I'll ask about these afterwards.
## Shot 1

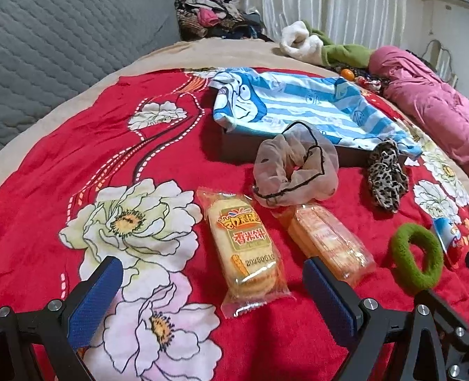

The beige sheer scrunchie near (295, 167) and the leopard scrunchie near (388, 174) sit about 11.5 centimeters from each other.
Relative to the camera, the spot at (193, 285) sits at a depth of 14.5 centimeters.
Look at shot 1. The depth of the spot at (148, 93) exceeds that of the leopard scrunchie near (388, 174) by 18.0 centimeters.
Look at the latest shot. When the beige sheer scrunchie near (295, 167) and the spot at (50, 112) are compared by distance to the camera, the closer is the beige sheer scrunchie near (295, 167).
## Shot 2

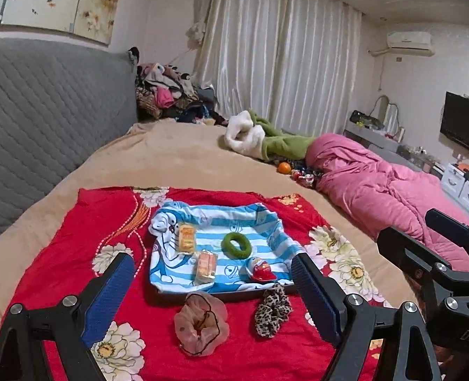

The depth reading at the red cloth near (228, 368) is 24.8 centimeters.
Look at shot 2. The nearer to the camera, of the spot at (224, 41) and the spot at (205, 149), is the spot at (205, 149).
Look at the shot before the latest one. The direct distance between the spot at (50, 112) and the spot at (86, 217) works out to 48.9 centimeters.
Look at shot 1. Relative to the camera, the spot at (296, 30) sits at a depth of 88.4 centimeters.
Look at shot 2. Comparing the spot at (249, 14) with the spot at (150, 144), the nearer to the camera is the spot at (150, 144).
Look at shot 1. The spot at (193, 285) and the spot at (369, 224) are 18.1 centimeters apart.
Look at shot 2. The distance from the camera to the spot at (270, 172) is 102.7 centimeters.
